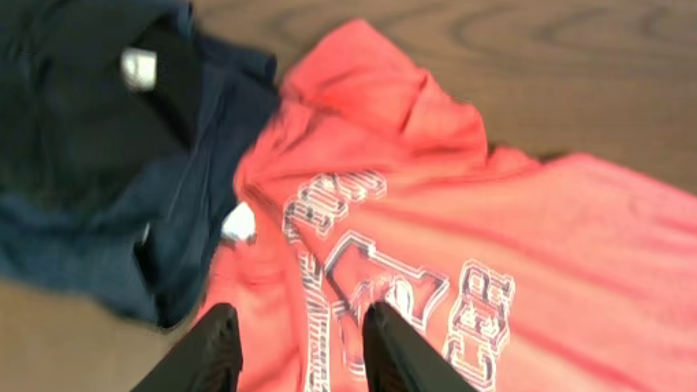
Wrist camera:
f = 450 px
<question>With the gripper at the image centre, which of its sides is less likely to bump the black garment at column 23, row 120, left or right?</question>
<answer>right</answer>
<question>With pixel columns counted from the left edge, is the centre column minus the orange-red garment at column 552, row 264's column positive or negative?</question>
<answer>negative</answer>
